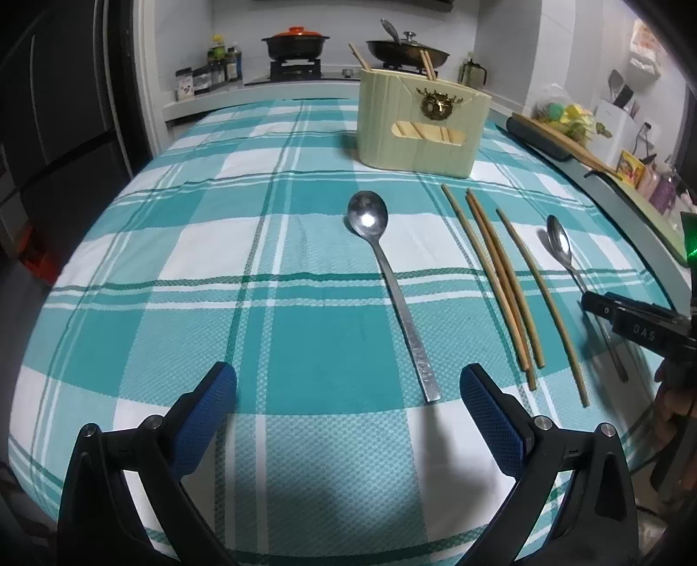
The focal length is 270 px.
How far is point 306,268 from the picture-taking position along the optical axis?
192 mm

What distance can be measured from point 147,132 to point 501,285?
0.901 m

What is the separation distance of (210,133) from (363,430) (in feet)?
1.890

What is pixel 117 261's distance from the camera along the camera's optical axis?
189 mm

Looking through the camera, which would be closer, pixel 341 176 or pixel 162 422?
pixel 162 422

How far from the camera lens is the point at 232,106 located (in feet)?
1.933

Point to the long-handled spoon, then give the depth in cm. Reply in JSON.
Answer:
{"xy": [394, 290], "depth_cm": 18.3}

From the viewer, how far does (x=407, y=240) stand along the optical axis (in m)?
0.220

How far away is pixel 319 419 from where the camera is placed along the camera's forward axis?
0.123m

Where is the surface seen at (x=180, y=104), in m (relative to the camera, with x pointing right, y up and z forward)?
(-0.487, 0.542, 0.538)

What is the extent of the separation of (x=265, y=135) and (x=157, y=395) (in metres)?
0.429

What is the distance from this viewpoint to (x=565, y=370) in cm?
14.0

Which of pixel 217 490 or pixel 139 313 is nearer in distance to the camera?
pixel 217 490

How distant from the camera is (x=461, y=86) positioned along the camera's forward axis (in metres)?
0.295

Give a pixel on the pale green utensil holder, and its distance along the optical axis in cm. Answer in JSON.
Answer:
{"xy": [421, 126], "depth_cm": 26.8}

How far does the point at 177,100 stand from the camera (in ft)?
1.902

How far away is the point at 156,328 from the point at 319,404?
122 millimetres

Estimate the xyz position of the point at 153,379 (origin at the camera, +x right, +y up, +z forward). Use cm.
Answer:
(-11.6, -5.5, 12.5)

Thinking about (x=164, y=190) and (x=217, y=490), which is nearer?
(x=217, y=490)
